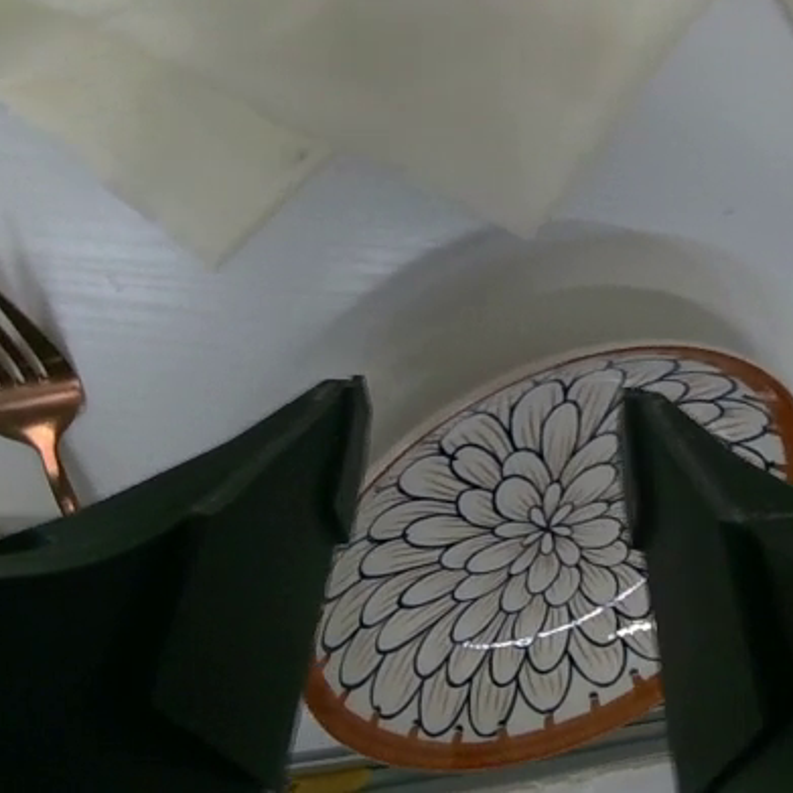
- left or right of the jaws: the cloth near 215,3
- Left, judging by the image.
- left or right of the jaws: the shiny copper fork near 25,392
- Left, judging by the image.
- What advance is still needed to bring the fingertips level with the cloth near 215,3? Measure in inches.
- About 3.6 inches along the axis.
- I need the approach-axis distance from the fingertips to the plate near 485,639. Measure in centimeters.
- The plate near 485,639: 2.2 centimeters.
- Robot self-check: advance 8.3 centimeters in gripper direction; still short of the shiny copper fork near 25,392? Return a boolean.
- false
